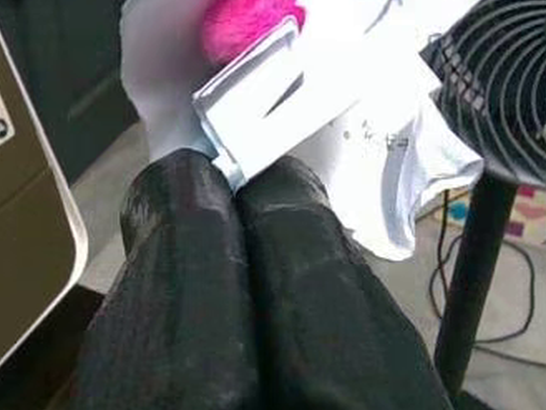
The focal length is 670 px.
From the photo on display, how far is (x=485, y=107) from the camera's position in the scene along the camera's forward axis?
20.15 inches

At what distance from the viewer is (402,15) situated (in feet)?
0.335

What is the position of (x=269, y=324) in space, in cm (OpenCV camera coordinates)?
(-0.1, 1.1, 6.6)

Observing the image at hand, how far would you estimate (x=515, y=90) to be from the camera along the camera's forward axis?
1.661 ft

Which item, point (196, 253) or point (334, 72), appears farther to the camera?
point (334, 72)

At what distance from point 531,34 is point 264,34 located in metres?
0.430

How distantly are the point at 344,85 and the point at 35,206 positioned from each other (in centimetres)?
35.1

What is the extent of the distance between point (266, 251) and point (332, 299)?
0.012 metres

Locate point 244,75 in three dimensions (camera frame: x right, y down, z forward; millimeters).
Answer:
(-4, -18, 96)

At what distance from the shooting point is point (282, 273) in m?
0.070

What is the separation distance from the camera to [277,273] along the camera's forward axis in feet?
0.233

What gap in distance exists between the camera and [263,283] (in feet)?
0.234

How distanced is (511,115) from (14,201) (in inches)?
13.95

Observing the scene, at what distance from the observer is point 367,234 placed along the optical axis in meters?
0.119

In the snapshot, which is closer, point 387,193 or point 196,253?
point 196,253

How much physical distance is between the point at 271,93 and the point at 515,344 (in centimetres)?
112.0

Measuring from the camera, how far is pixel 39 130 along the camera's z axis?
1.360ft

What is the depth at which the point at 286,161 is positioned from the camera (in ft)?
0.336

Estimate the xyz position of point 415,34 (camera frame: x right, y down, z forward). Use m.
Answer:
(0.021, -0.025, 0.102)

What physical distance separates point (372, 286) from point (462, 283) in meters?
0.698
